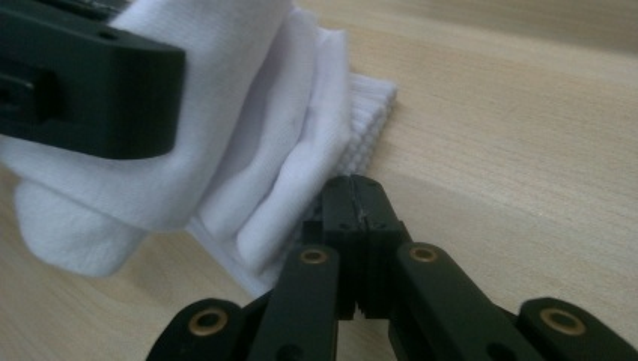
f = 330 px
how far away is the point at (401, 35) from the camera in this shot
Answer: 12.4 centimetres
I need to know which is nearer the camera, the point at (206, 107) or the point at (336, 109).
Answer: The point at (206, 107)
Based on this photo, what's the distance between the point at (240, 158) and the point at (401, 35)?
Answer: 7.7 centimetres
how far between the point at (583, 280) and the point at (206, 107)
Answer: 10.9 centimetres
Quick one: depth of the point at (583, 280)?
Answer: 9.1 centimetres
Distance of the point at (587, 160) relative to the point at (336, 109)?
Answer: 7.7 centimetres
